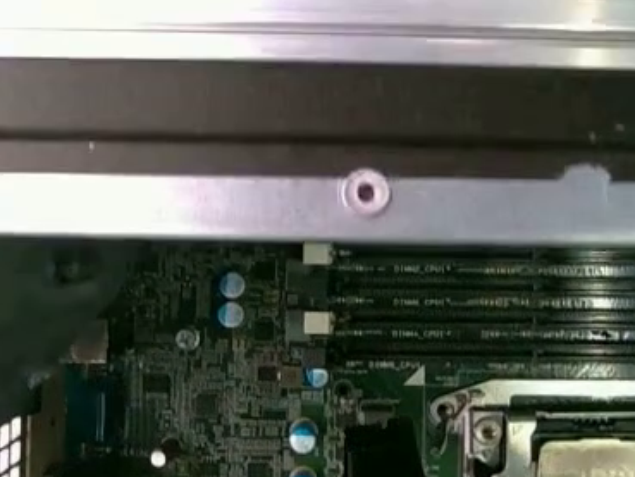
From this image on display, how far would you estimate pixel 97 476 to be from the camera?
0.677 ft

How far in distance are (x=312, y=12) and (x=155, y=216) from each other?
19.1 cm

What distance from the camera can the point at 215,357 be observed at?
22.0 cm

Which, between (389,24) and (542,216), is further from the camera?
(389,24)

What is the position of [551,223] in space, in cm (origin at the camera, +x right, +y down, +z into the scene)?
(2.4, -0.2, 7.0)

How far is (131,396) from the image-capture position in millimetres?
220

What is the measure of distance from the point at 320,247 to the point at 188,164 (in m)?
0.131

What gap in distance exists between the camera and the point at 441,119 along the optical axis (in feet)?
0.226

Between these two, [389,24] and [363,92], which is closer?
[363,92]

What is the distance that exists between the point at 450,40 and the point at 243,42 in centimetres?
7.5

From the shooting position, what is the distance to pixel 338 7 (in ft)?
0.799

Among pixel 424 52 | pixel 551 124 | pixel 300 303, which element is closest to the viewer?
pixel 551 124

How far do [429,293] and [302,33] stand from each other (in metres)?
0.104

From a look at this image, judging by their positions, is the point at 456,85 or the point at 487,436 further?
the point at 487,436

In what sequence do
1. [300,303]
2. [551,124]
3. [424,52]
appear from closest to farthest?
1. [551,124]
2. [300,303]
3. [424,52]

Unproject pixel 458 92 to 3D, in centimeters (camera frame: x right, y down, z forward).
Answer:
(1.4, -1.5, 6.9)

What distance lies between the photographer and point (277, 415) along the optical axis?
0.720 ft

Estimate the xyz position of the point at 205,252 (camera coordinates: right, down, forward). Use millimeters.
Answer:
(-35, 4, 220)

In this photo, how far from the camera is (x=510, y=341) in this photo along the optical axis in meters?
0.218

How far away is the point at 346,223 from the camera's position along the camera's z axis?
0.071 metres

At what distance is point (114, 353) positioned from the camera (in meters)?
0.219

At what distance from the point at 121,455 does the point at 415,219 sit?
179mm

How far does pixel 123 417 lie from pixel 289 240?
0.168 metres
